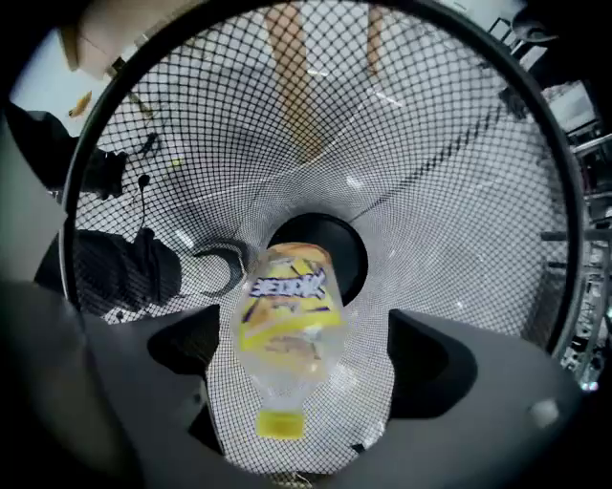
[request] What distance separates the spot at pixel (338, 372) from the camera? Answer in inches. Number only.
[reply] 9.8
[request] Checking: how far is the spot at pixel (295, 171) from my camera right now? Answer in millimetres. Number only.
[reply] 266
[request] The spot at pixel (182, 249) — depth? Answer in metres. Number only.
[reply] 0.288
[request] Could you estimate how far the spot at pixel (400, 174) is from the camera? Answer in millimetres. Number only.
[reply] 248
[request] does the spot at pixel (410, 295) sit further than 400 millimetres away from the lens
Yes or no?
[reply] No
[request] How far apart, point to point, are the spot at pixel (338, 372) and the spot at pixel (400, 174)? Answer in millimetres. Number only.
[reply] 444
